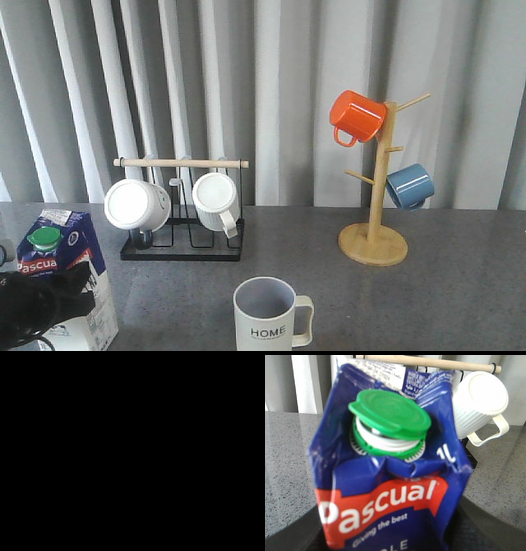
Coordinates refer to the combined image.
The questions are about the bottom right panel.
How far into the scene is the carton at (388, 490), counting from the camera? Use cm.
About 7.1 centimetres.

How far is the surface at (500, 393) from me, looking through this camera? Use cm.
About 29.9 centimetres.

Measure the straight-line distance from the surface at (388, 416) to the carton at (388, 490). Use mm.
About 26 millimetres.

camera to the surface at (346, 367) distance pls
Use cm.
About 8.5 centimetres.

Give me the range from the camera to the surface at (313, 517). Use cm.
About 7.6 centimetres.

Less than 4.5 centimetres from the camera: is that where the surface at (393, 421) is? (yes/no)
No.

